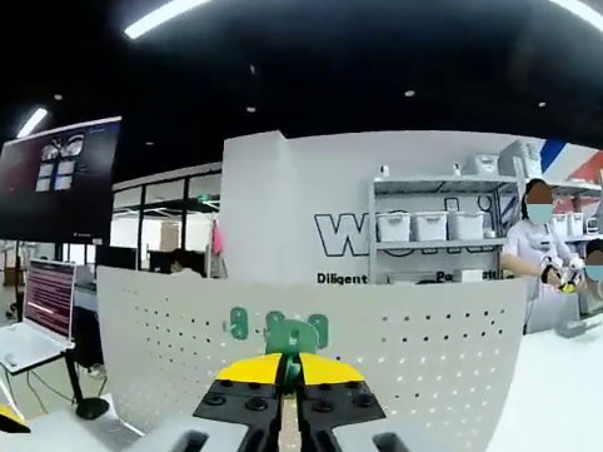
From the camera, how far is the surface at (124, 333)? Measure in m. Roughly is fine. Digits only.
0.37
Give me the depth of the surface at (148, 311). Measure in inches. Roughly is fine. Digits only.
14
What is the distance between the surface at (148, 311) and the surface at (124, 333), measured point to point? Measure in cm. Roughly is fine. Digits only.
9
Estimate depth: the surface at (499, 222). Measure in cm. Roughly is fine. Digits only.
237
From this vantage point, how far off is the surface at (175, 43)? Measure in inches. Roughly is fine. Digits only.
63
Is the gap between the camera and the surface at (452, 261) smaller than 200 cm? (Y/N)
N
